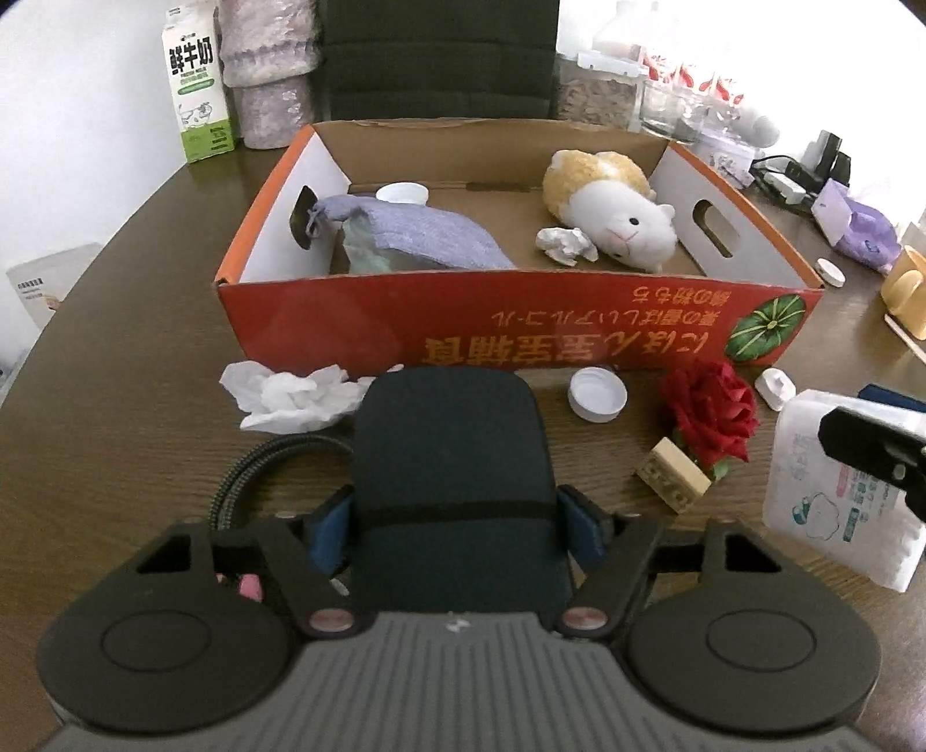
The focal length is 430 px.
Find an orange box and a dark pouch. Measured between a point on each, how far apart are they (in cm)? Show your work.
Orange box: at (521, 330), depth ≈ 19.3 cm
Dark pouch: at (448, 456), depth ≈ 14.3 cm
Gap in the image plane ≈ 5.8 cm
Depth gap = 19.3 - 14.3 = 5.0 cm
Total distance = √(gap in the image plane² + depth gap²) = √(5.8² + 5.0²) = 7.7 cm
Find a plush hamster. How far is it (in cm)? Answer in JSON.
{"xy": [613, 213], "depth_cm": 26.3}
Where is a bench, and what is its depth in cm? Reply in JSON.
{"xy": [127, 346], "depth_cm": 23.5}
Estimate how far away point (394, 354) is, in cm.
19.8
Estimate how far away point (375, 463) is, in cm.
14.2
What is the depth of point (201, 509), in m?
0.172
